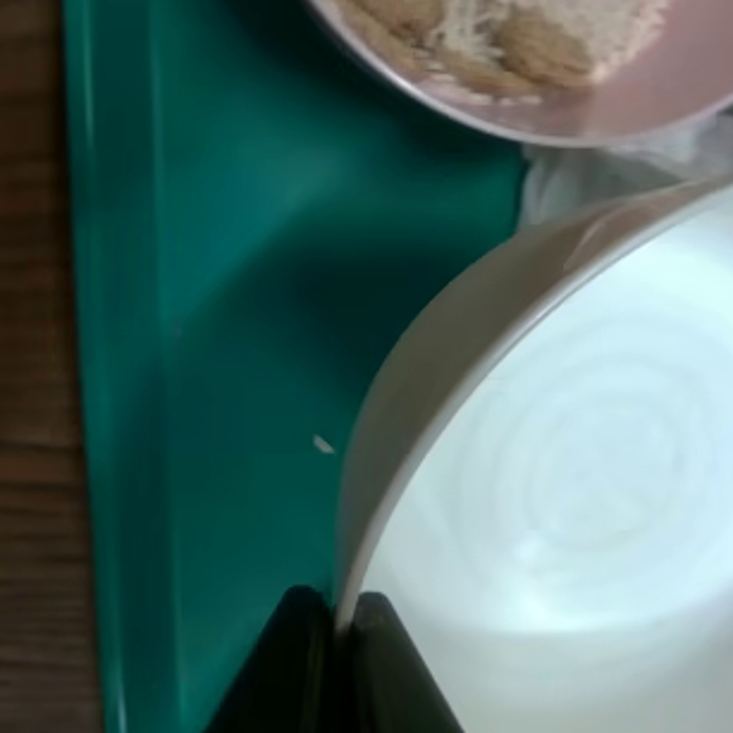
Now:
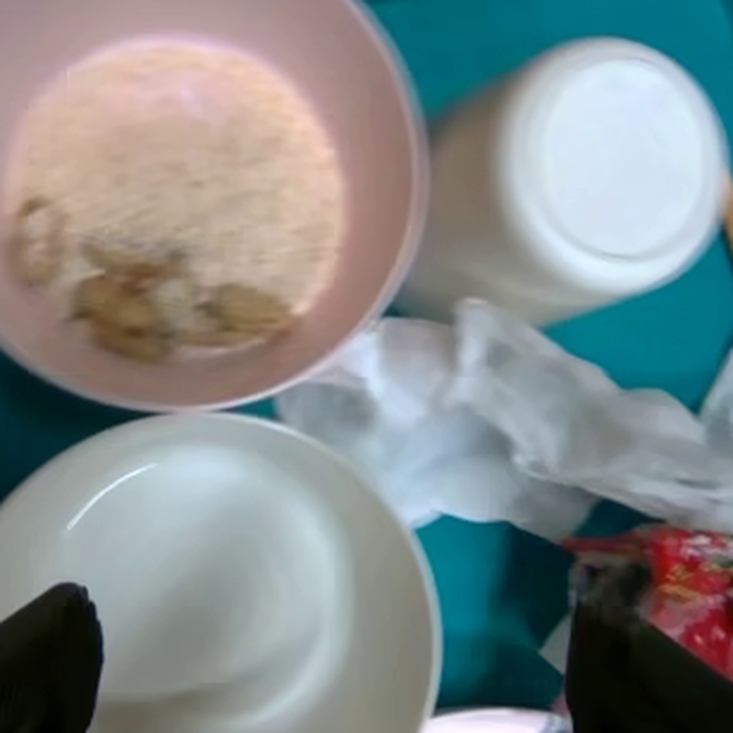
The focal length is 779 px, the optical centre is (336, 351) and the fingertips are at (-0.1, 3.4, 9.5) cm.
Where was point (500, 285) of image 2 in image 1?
out of view
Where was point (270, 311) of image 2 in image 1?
[575, 59]
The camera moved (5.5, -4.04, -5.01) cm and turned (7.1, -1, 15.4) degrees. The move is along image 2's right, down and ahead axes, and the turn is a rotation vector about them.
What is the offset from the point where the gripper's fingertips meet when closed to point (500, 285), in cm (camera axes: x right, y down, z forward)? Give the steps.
Same point in image 1: out of view, so can't triangulate
Estimated depth ≈ 18.6 cm
Right of the camera = (x − centre x) × depth / focal length = (500 − 336) × 18.6 / 779 = 3.9 cm
Down from the camera = (y − centre y) × depth / focal length = (285 − 351) × 18.6 / 779 = -1.6 cm
Offset = (right, down, depth) − fingertips = (3.9, -1.6, 18.6) − (-0.1, 3.4, 9.5) = (4.0, -5.0, 9.1) cm
Would closing now pinch that exact spot? no
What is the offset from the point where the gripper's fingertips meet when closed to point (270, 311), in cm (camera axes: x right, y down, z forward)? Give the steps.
Same point in image 1: (575, 59)
Lens distortion: small
Corrected for the turn = (575, 59) rotated by (-7.1, 1, -15.4) degrees = (509, 111)
Parallax in x = 509 − 270 = 239 px
Pixels from centre = 509 − 336 = 173 px
Depth = (focal length × move right − pixels from centre × move ahead) / parallax = (779 × 5.5 − 173 × (-5.01)) / 239 = (4284.5 − (-866.73)) / 239 = 5151.23 / 239 = 21.6 cm
Right of the camera = (x − centre x) × depth / focal length = (270 − 336) × 21.6 / 779 = -1.8 cm
Down from the camera = (y − centre y) × depth / focal length = (311 − 351) × 21.6 / 779 = -1.1 cm
Offset = (right, down, depth) − fingertips = (-1.8, -1.1, 21.6) − (-0.1, 3.4, 9.5) = (-1.7, -4.5, 12.1) cm
Would closing now pinch that exact spot? no
